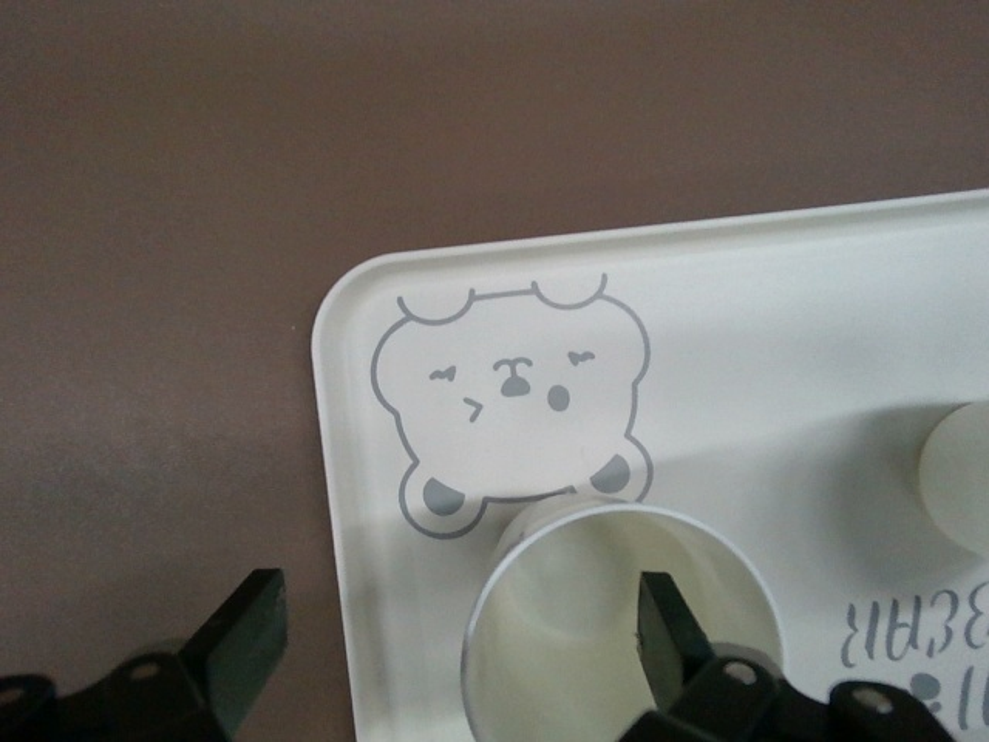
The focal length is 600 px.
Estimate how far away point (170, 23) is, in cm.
22.8
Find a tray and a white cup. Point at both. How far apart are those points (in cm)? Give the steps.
Tray: pixel (750, 374), depth ~ 22.6 cm
White cup: pixel (955, 449), depth ~ 21.0 cm
Offset in the image plane ~ 7.1 cm
Depth offset = 22.6 - 21.0 = 1.6 cm
Distance = sqrt(offset in the image plane**2 + depth offset**2) = sqrt(7.1**2 + 1.6**2) = 7.3 cm
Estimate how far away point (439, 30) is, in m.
0.23
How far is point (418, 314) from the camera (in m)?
0.22
